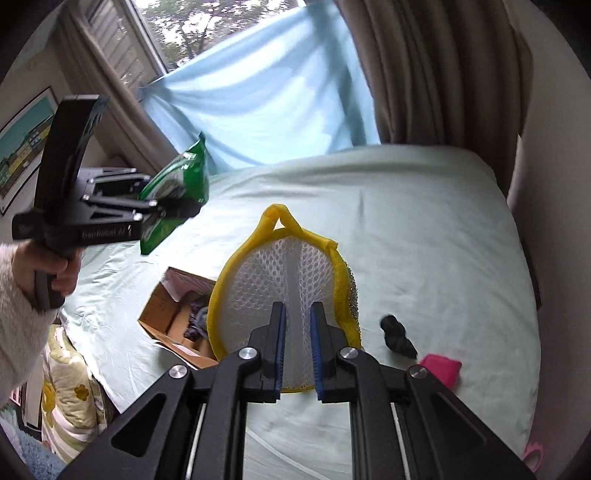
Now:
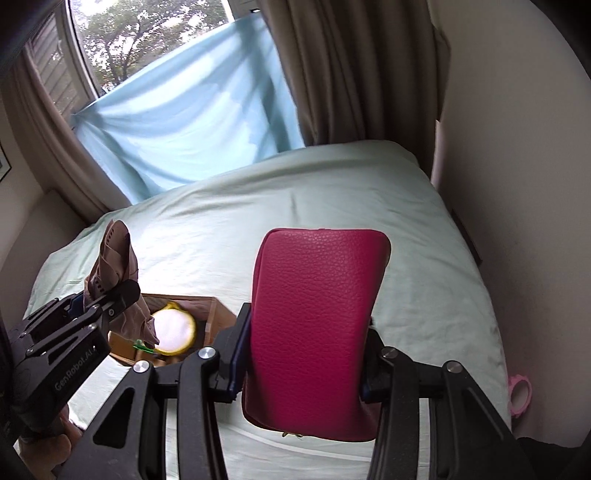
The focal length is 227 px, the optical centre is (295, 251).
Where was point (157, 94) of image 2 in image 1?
[228, 74]
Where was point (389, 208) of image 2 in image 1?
[461, 227]
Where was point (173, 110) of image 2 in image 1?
[244, 91]
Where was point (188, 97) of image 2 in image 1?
[261, 79]
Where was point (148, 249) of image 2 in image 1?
[204, 226]
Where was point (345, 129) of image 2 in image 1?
[423, 130]
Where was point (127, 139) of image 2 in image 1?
[197, 115]
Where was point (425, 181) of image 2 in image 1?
[501, 202]
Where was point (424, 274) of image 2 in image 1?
[483, 312]
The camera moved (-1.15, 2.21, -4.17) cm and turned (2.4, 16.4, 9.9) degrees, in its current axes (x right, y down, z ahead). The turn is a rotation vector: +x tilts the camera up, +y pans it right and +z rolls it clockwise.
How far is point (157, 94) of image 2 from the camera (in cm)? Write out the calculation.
In image 1: (228, 74)
Lens distortion: too large to triangulate
Depth ~ 68.2 cm
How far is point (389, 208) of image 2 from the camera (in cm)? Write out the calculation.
In image 1: (461, 227)
Lens distortion: too large to triangulate
Depth ~ 51.8 cm
